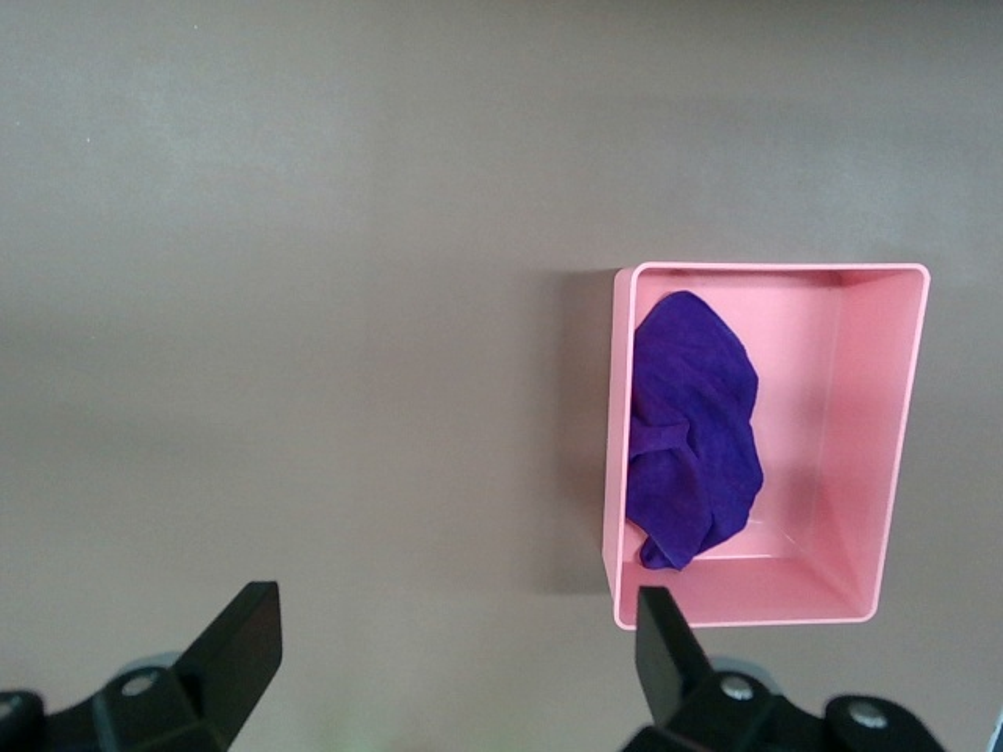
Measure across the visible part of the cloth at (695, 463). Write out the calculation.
Physical size ≈ 25.1 cm
Edge pixels: (695, 295), (695, 555)
Apparent size = 555 - 295 = 260 px
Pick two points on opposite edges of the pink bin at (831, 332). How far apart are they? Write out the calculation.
Physical size ≈ 32.8 cm
Edge pixels: (764, 623), (767, 265)
Apparent size = √((767 - 764)² + (623 - 265)²) = 358 px
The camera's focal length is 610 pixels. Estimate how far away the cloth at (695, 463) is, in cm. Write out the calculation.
Depth = focal length · physical size / apparent size = 610 · 25.1 / 260 = 58.9 cm
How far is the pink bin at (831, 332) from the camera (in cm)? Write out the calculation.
Depth = focal length · physical size / apparent size = 610 · 32.8 / 358 = 55.9 cm
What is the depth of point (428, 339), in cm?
56.8
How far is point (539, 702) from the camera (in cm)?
66.8
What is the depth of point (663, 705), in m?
0.12
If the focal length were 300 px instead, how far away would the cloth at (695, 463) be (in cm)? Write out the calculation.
Depth = focal length · physical size / apparent size = 300 · 25.1 / 260 = 29.0 cm
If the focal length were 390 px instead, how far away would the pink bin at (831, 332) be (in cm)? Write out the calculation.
Depth = focal length · physical size / apparent size = 390 · 32.8 / 358 = 35.7 cm
